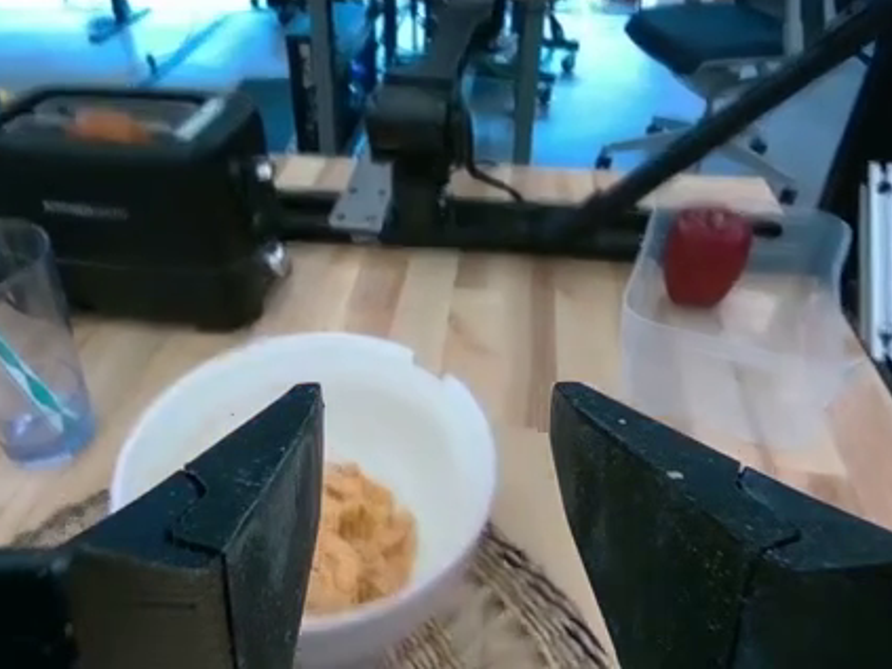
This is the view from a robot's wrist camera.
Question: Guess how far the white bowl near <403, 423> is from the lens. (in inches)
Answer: Roughly 15.7 in.

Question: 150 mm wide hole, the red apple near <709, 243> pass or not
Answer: Yes.

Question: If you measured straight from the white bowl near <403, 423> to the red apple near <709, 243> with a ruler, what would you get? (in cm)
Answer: Roughly 29.9 cm.

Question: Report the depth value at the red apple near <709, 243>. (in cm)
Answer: Roughly 52.9 cm.

